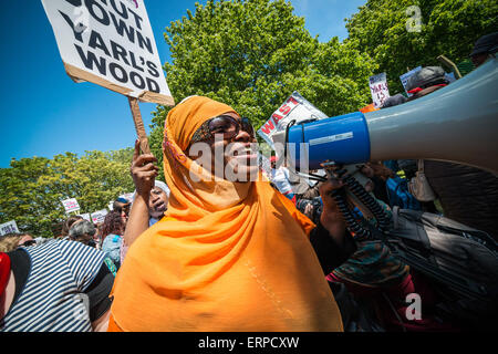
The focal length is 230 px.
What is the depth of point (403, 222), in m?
0.57
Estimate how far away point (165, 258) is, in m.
0.47
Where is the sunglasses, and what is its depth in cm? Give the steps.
Location: (222, 128)
Opposite edges: (194, 133), (251, 125)
Size in pixels = sqrt((251 - 194)^2 + (133 - 125)^2) = 58 px
Physical size: about 14.0 cm
Distance = focal length * physical size / size in pixels = 230 * 14.0 / 58 = 55.5 cm
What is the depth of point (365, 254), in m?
0.56
